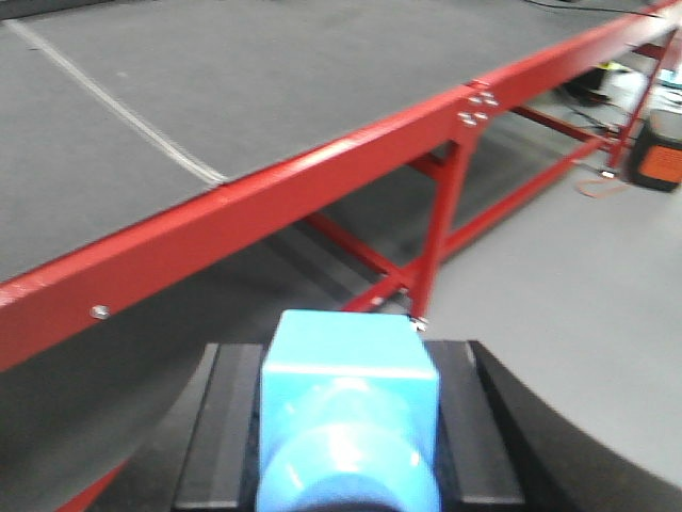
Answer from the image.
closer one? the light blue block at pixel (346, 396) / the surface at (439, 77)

the light blue block at pixel (346, 396)

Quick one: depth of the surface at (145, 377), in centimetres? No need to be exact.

141 cm

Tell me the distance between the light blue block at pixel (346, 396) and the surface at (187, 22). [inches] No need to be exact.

55 in

